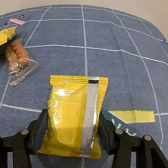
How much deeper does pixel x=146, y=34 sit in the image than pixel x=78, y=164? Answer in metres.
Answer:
0.171 metres
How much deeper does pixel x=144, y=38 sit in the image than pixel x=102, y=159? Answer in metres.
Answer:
0.150 metres
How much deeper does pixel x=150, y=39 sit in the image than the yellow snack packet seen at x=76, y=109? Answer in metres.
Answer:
0.145 metres
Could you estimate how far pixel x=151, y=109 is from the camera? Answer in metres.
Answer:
0.136 metres
